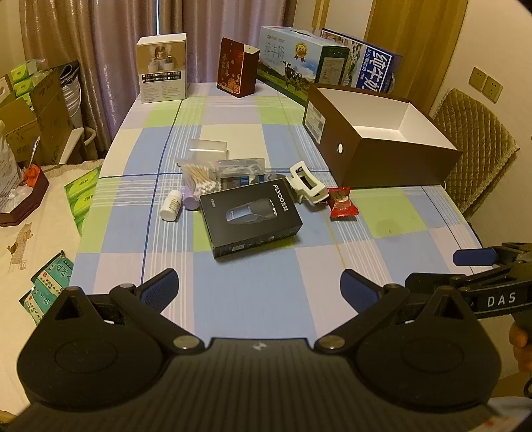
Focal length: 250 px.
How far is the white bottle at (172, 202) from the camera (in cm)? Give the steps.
Real size ≈ 5.3 cm
Endpoints: (164, 220), (179, 190)
Apparent size = √((179 - 164)² + (220 - 190)²) = 34 px
Depth = focal length · real size / apparent size = 250 · 5.3 / 34 = 39.0 cm
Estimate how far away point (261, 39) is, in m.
0.681
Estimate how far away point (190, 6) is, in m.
1.022
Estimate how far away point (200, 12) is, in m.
1.069
